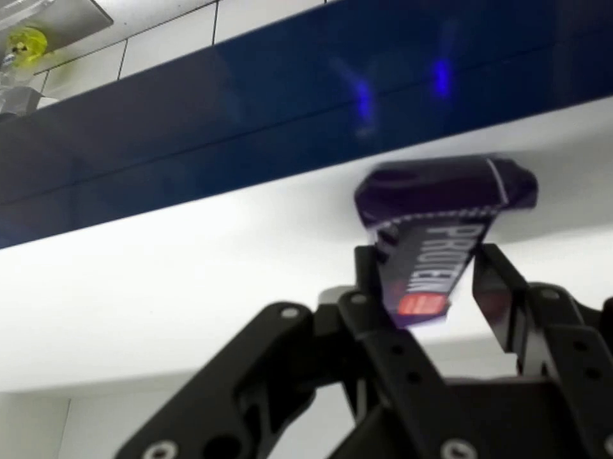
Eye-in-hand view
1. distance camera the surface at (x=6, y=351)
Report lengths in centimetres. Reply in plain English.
The camera is separated from the surface at (x=6, y=351) by 34.0 cm.
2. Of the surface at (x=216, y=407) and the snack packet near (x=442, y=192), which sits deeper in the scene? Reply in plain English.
From the camera's viewpoint, the farther of the surface at (x=216, y=407) and the snack packet near (x=442, y=192) is the snack packet near (x=442, y=192).
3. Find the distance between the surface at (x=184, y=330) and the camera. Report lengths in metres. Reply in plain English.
From where the picture was taken, the surface at (x=184, y=330) is about 0.300 m away.
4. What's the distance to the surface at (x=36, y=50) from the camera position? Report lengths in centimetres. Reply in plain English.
The distance from the camera to the surface at (x=36, y=50) is 87.7 cm.
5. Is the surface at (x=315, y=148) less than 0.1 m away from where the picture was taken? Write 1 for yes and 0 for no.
0
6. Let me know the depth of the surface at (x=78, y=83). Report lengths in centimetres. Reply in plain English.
From the lens, the surface at (x=78, y=83) is about 90.6 cm away.
